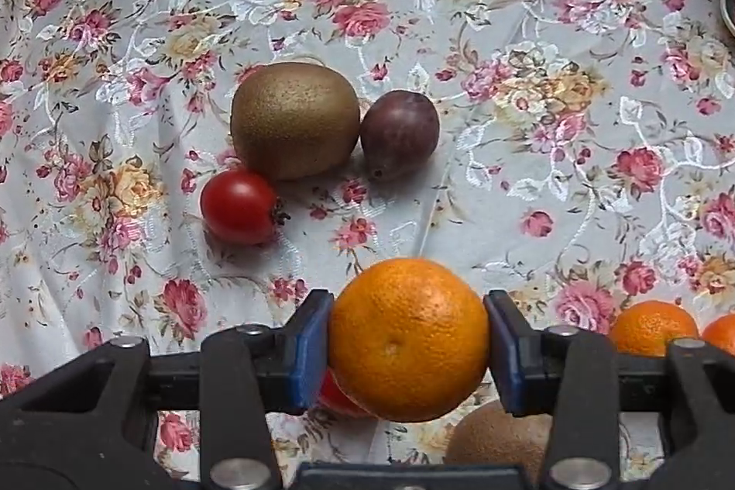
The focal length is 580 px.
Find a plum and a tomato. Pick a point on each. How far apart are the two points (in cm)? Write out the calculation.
Plum: at (399, 132), depth ≈ 24.1 cm
Tomato: at (239, 208), depth ≈ 23.0 cm
Gap in the image plane ≈ 7.2 cm
Depth gap = 24.1 - 23.0 = 1.1 cm
Total distance = √(gap in the image plane² + depth gap²) = √(7.2² + 1.1²) = 7.3 cm
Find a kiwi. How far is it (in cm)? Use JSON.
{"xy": [296, 122], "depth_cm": 23.1}
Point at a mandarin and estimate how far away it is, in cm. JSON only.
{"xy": [407, 338], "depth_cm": 11.8}
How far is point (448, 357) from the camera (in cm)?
11.7
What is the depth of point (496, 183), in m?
0.26
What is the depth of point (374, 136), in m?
0.24
